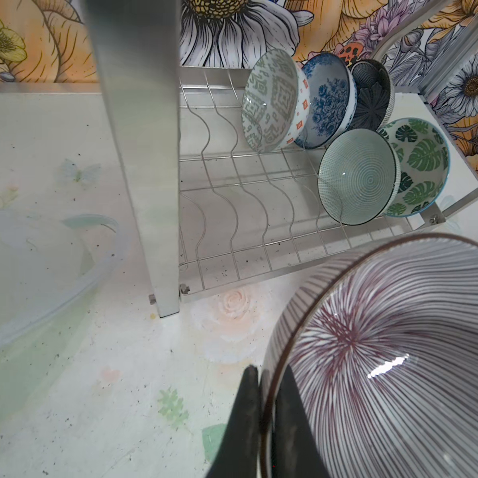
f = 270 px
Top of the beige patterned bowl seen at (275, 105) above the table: 0.131 m
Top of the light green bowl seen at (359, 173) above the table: 0.124 m
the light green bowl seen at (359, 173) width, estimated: 0.105 m
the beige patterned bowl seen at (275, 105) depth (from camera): 0.360 m
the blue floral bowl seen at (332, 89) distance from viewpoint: 0.404 m
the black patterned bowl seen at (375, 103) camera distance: 0.428 m
